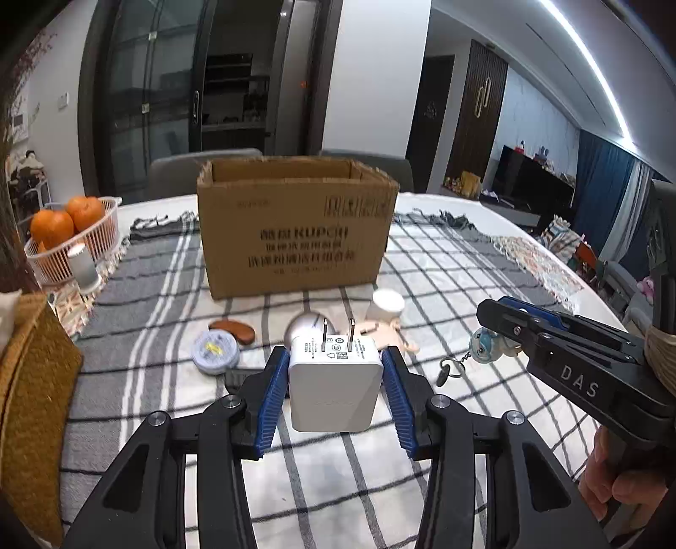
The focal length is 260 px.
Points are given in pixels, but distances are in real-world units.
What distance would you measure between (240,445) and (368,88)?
1.703m

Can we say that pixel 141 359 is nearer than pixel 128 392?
No

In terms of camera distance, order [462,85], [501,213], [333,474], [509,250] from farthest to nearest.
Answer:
[501,213] > [462,85] > [509,250] > [333,474]

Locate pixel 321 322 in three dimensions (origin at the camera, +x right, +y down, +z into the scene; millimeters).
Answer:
(-14, 37, 270)

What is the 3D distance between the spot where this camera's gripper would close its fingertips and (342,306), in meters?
0.205

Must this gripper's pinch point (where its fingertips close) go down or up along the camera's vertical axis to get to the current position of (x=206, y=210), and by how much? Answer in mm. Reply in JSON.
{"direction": "up", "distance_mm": 113}

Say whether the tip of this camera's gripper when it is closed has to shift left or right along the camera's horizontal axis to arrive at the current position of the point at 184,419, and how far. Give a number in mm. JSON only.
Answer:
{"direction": "left", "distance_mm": 52}

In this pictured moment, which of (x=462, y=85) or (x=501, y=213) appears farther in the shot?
(x=501, y=213)

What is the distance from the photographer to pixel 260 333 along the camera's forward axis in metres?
0.282

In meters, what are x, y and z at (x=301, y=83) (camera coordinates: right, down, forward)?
(-0.214, -1.297, 1.276)

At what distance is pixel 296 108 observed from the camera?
1378 mm

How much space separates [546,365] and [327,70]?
1610mm

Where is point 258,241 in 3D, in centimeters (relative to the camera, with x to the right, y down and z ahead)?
(-8.5, -5.1, 27.7)

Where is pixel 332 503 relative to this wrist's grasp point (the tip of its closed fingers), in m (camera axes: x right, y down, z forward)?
(-0.002, 0.134, 0.020)

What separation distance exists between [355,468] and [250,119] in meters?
3.814

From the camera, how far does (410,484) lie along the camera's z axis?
16.6 cm

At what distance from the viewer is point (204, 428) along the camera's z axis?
6.3cm

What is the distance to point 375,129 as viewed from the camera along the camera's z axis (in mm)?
1405

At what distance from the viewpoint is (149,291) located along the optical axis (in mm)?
302

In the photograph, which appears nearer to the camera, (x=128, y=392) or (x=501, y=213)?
(x=128, y=392)

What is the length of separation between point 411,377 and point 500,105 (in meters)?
3.575

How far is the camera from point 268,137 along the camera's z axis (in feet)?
4.821

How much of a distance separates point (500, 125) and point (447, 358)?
11.391 ft

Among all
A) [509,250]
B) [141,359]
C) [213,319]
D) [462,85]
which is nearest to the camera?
[141,359]

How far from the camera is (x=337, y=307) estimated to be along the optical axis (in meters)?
0.333

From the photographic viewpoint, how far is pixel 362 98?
4.101 ft

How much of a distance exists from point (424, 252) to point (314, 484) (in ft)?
1.439
